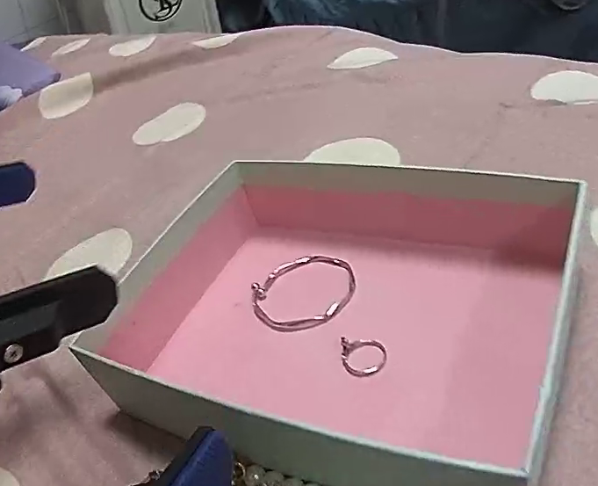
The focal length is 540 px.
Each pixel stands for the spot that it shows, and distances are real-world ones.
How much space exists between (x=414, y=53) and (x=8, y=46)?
548 millimetres

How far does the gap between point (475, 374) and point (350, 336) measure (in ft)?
0.21

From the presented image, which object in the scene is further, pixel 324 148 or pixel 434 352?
pixel 324 148

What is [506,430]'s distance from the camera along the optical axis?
0.610 feet

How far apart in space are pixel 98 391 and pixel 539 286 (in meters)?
0.23

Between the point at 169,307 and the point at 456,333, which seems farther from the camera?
the point at 169,307

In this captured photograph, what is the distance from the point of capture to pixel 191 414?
0.651 ft

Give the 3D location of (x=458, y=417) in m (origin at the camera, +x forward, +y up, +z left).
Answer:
(0.198, -0.069, -0.061)

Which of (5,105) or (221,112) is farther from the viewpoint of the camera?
(5,105)

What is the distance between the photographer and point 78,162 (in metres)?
0.47

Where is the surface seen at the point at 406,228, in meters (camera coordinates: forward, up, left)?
(0.284, 0.008, -0.057)

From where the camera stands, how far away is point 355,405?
21.9 cm

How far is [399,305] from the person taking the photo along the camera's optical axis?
25.5 centimetres

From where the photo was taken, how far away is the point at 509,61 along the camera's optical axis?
44.0cm

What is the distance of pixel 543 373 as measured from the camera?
0.20 meters

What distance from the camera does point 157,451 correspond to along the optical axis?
226mm

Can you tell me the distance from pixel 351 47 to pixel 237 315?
354 millimetres

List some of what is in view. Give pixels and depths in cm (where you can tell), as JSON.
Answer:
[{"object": "small silver ring", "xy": [347, 344]}, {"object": "open box", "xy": [347, 460], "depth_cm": 16.1}, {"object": "thin silver bracelet", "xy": [291, 319]}]
